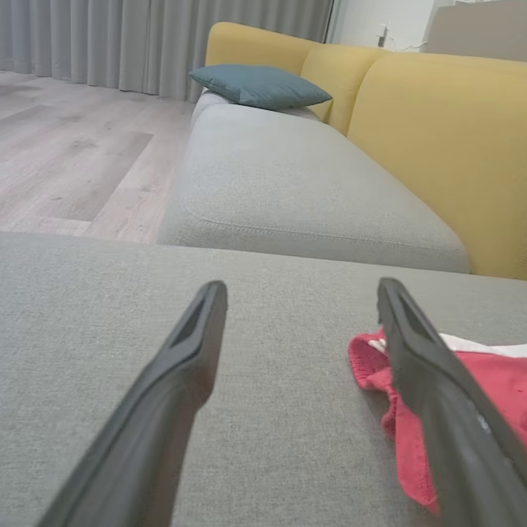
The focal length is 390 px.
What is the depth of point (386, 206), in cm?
75.2
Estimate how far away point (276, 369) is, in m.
0.283
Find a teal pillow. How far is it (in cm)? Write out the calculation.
Pixel: (262, 87)
Opposite edges: (192, 78), (330, 95)
Span in pixels = √((330 − 192)² + (95 − 78)²) = 139 px
True span ≈ 61.8 cm
Depth = focal length × true span ÷ span in pixels = 390 × 61.8 ÷ 139 = 173.4 cm
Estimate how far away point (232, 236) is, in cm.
60.2
